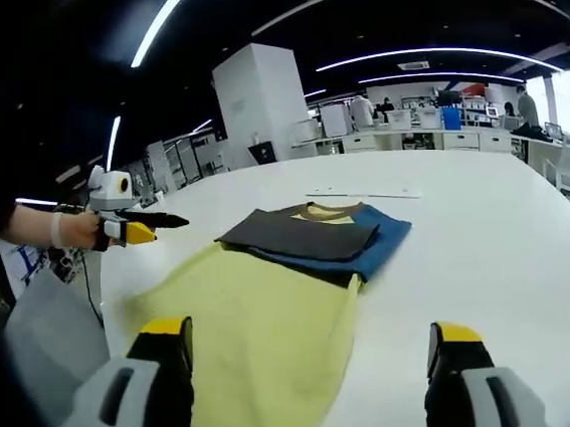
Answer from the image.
Length of the straight line joining point [163, 300] and point [353, 305] (inches)? No need to be exact. Return JSON.
=> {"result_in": 11}
am i right that point [227, 336] is further from camera than point [289, 357]
Return JSON.
=> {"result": true}
What's the distance to point [359, 77] from the camera position (inches)? No need to be exact. Return JSON.
=> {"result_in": 200}
Please give distance of point [159, 301] from point [267, 238]. Use inches. No need to be exact. Return JSON.
=> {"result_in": 9}
